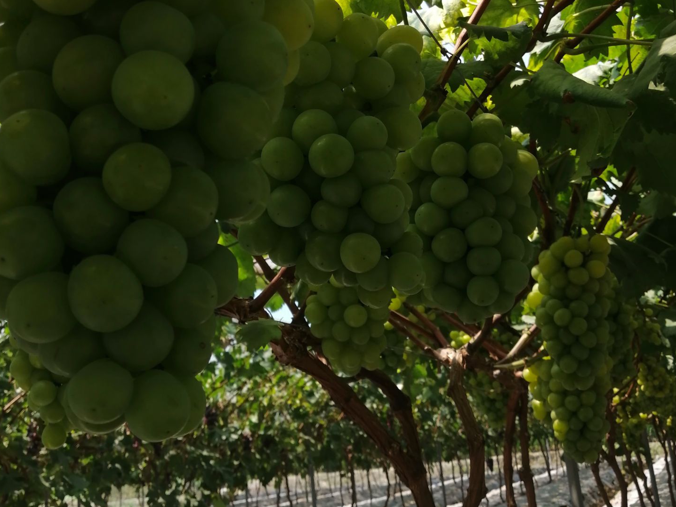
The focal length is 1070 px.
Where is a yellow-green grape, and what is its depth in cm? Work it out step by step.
Pixel: (574, 342)
Opposite edges: (574, 238), (574, 457)
Span in pixels = 457 - 238 = 219 px
Physical span: about 17.6 cm
Distance = focal length * physical span / span in pixels = 1070 * 17.6 / 219 = 86.0 cm
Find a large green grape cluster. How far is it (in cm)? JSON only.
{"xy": [115, 92], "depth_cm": 30.1}
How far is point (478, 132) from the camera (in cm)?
50.6
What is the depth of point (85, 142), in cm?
30.4
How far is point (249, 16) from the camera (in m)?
0.330
